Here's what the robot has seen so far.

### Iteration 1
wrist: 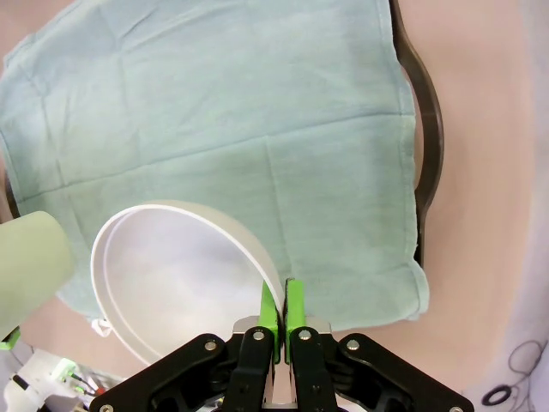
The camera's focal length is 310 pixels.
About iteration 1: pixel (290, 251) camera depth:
9.6in
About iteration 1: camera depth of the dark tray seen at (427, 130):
6.5in

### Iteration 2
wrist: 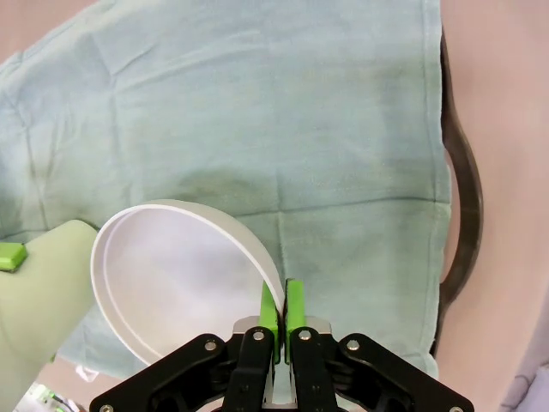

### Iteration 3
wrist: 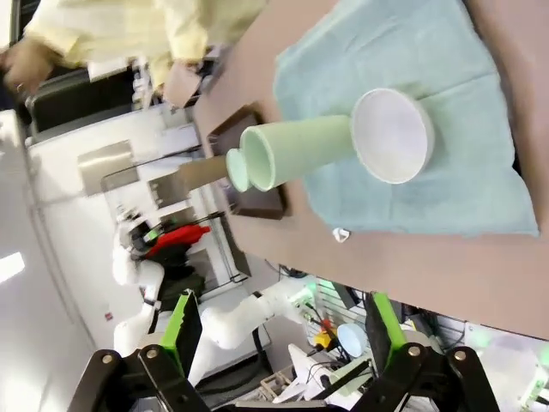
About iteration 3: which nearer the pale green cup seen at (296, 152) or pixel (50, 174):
The pale green cup seen at (296, 152)
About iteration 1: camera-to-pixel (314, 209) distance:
8.9in
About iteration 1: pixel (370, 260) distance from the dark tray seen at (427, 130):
4.2in
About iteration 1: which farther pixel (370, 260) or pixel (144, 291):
Pixel (370, 260)
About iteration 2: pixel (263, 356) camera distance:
3.8in
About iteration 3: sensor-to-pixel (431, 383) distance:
3.4in
